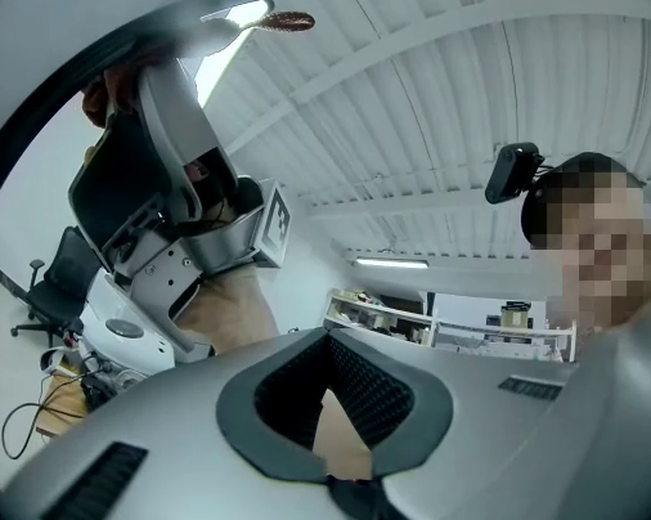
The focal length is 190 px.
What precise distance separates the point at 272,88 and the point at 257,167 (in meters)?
1.361

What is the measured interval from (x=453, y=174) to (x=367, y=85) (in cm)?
109.8

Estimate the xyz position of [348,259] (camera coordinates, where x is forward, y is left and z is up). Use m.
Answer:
(4.084, -0.472, 0.009)

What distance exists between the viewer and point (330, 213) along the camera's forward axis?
106.25 inches

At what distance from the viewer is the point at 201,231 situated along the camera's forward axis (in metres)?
0.109

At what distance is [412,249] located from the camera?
10.244 ft

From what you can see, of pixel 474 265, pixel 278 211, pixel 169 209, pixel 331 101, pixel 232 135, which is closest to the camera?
pixel 169 209

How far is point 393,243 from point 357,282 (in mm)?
1649

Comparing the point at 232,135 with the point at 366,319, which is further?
the point at 366,319

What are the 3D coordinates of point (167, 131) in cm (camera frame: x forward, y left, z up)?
(7.2, 8.5, 6.4)

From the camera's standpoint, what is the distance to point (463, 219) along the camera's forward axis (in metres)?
1.951

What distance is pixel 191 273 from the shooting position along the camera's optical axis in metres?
0.110

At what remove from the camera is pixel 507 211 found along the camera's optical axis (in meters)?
1.542

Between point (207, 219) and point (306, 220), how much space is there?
10.003 ft

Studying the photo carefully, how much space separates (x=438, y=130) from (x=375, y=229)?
6.225 ft

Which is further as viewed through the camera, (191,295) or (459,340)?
(459,340)

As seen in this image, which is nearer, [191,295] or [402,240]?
[191,295]

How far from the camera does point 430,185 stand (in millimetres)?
1717

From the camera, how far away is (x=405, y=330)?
3.881m

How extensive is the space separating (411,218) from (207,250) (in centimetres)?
259.3

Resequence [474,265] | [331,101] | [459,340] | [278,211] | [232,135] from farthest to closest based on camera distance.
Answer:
[459,340]
[474,265]
[232,135]
[331,101]
[278,211]

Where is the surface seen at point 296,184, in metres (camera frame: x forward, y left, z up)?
(2.594, 0.419, 1.063)

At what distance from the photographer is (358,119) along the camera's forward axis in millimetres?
1318
